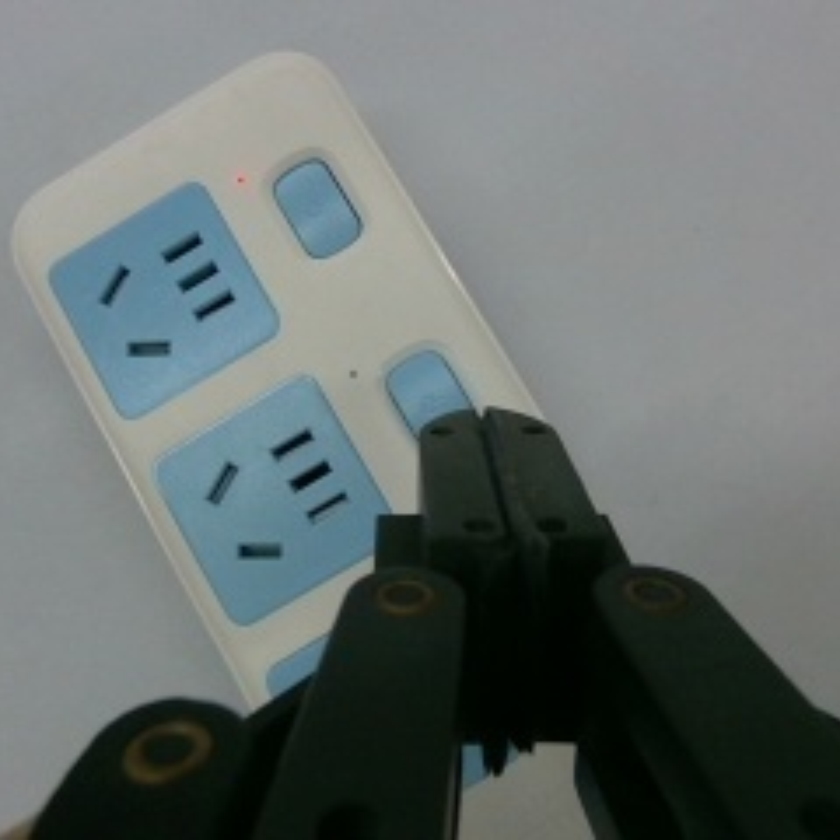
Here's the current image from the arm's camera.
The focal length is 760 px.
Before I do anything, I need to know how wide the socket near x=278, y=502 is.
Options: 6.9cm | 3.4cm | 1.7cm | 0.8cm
3.4cm
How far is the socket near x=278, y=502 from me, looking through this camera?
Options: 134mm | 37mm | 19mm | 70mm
134mm
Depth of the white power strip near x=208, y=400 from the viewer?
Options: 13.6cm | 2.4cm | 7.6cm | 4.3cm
13.6cm
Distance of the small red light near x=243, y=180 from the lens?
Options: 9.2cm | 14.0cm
14.0cm
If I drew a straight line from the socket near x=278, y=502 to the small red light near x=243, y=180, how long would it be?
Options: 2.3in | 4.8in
2.3in
